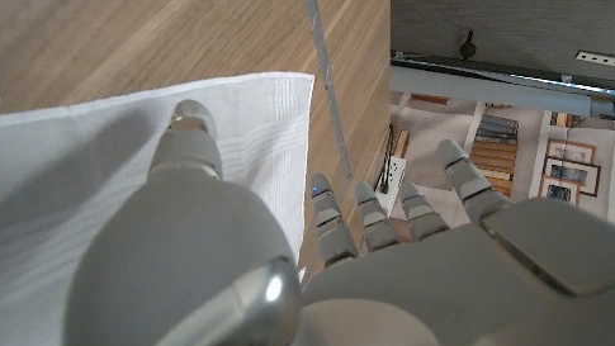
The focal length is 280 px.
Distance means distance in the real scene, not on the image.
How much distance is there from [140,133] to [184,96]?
32 mm

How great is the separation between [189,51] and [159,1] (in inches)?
1.00

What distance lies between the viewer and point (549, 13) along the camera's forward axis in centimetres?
135.7

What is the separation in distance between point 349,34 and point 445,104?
614mm

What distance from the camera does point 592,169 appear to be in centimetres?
58.2

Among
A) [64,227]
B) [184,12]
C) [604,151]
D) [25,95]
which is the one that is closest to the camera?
[25,95]

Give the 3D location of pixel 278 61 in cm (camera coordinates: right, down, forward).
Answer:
(-2.3, -8.6, 24.2)

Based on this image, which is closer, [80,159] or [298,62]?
[80,159]

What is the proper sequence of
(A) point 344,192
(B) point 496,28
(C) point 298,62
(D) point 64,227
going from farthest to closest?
(B) point 496,28
(A) point 344,192
(C) point 298,62
(D) point 64,227

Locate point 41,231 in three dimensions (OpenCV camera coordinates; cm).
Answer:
(-11.3, 2.3, 13.3)

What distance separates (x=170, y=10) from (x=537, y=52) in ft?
6.905

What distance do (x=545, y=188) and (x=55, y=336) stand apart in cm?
82.3

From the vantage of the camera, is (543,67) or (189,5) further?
(543,67)

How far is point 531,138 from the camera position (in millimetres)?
676

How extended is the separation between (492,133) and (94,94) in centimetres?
85.2

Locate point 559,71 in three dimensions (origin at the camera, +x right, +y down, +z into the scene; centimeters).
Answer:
(155.5, -57.3, 159.2)

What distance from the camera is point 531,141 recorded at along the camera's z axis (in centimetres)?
67.3

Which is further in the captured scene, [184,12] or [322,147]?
[322,147]

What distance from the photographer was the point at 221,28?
0.184 meters

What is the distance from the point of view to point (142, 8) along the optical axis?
14.4 cm

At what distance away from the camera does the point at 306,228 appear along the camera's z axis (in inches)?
15.04

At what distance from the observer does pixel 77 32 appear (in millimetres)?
127

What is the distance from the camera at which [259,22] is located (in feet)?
0.692
